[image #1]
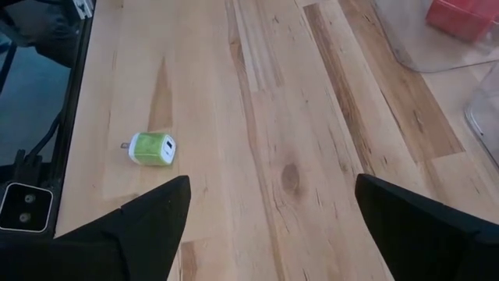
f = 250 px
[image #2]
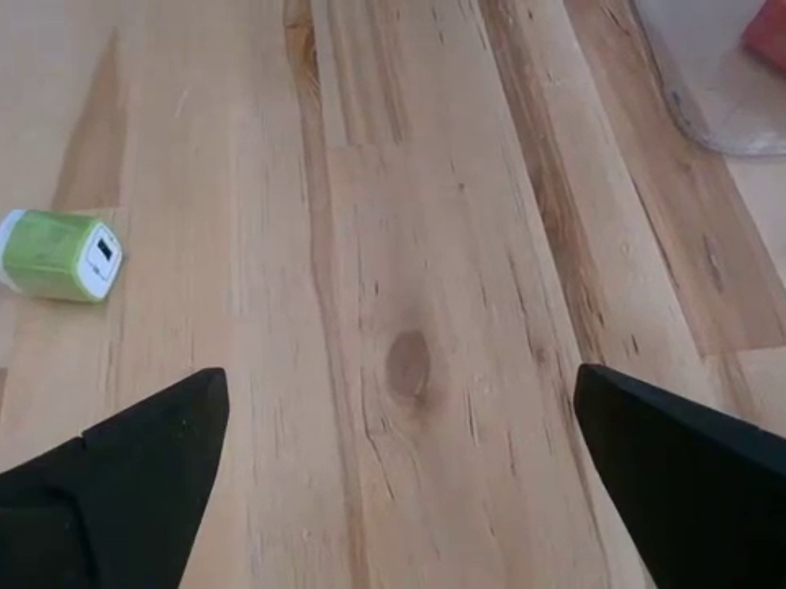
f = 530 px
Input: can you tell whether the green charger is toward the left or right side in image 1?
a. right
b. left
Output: b.
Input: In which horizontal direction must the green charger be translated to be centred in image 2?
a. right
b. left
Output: a.
